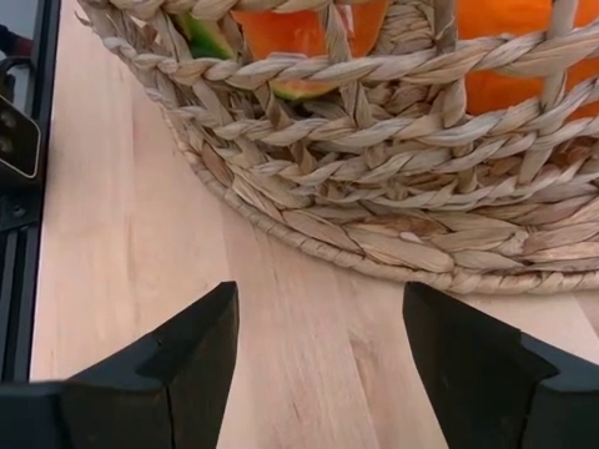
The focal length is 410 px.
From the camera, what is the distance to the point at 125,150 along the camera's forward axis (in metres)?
0.234

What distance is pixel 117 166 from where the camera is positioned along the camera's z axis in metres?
0.229

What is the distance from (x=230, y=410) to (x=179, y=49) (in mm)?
134

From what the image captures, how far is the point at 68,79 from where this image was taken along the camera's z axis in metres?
0.271

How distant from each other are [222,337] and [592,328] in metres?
0.149

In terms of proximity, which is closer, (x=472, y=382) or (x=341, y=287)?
(x=472, y=382)

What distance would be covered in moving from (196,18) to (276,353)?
0.418ft

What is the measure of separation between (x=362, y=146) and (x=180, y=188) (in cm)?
12.4

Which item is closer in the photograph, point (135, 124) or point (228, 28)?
point (228, 28)

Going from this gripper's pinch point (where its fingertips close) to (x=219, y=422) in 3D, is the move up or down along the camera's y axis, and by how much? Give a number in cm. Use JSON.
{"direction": "down", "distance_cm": 2.3}

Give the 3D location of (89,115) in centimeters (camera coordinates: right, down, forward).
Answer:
(-13.3, -6.9, 25.2)

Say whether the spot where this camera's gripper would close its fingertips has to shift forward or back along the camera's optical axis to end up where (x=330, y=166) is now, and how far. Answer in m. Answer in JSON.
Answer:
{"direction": "forward", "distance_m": 0.029}

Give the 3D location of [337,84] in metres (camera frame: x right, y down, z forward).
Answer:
(0.010, -0.037, 0.108)

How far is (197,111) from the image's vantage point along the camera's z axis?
140mm

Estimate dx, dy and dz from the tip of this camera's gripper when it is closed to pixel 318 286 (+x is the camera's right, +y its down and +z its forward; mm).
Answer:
(1, 9, 71)

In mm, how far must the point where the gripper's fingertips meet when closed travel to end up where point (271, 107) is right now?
57

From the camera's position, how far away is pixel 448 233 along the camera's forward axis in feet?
0.572

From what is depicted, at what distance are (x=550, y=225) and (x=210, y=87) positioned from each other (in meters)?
0.145

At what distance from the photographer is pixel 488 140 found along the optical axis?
0.400 ft

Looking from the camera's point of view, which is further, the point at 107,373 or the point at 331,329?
the point at 331,329

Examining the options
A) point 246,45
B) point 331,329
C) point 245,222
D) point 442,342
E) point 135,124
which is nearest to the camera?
point 442,342

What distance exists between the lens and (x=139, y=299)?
0.190 m

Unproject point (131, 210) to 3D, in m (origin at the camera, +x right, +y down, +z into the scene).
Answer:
(-0.090, -0.008, 0.214)

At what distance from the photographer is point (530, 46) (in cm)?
9.8

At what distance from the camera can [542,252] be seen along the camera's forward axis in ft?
0.544

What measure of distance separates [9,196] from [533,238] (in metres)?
0.270

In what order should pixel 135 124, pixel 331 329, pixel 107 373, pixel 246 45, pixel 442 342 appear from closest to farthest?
pixel 107 373 < pixel 442 342 < pixel 246 45 < pixel 331 329 < pixel 135 124
